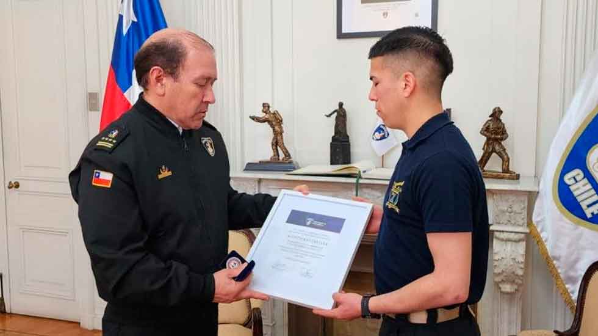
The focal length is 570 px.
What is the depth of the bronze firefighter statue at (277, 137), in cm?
313.7
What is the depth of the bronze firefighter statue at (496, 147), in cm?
276.0
